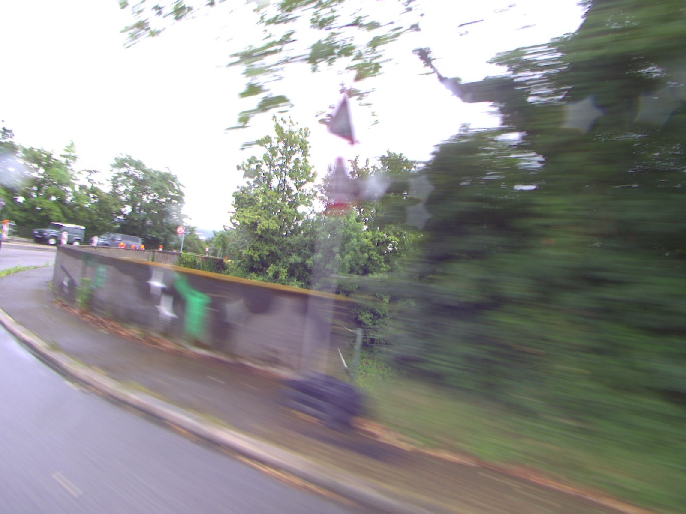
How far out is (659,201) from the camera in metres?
4.14

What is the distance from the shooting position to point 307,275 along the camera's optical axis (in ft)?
100

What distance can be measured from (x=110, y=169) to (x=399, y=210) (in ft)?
168

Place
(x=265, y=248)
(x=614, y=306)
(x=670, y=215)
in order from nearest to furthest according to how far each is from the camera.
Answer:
(x=670, y=215) → (x=614, y=306) → (x=265, y=248)

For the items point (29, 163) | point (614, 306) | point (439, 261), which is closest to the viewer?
point (614, 306)

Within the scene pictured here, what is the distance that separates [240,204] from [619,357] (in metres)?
30.4

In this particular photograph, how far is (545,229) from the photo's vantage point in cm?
484

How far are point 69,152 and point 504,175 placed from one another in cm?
4463

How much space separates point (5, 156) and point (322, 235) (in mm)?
30068

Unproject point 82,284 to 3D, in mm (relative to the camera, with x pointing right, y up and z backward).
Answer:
(-4790, -485, -7607)

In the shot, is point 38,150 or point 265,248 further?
point 38,150

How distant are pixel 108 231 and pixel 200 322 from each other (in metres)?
47.5

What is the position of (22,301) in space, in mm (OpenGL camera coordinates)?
(-6477, -868, -8296)

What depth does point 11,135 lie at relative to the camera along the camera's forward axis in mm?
36811

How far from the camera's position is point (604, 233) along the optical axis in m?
4.57

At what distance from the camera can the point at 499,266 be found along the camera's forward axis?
4782 millimetres

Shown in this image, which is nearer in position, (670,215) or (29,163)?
(670,215)

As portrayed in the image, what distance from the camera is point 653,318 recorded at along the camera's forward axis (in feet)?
13.7

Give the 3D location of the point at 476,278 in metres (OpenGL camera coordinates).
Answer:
(1.42, -0.22, -4.58)

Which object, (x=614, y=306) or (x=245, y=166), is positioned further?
(x=245, y=166)

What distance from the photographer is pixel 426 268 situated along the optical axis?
5.59 metres

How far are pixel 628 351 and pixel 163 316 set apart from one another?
5861 millimetres

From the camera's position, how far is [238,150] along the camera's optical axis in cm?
418
